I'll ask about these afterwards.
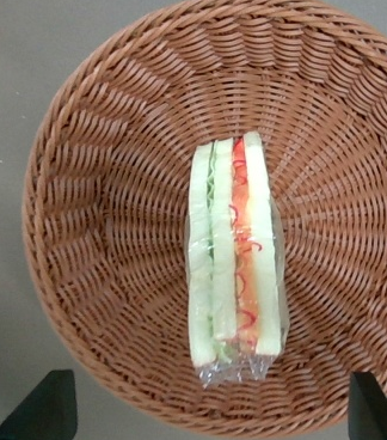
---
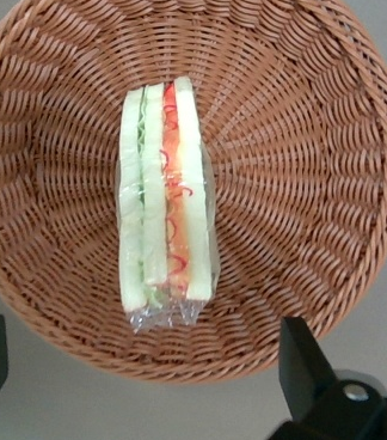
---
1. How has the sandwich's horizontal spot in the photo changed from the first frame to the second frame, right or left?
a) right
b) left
b
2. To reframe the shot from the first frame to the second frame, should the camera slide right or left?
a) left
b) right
b
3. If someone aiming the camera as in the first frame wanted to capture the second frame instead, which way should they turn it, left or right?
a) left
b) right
b
